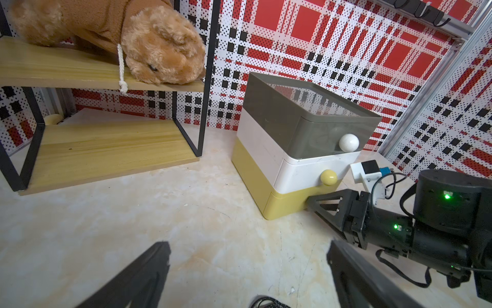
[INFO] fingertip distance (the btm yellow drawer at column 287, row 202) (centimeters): 25.0
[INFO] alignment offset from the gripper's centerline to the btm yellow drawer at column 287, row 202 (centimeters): 7.5 right, 14.1 down
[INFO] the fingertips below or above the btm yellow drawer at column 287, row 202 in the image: below
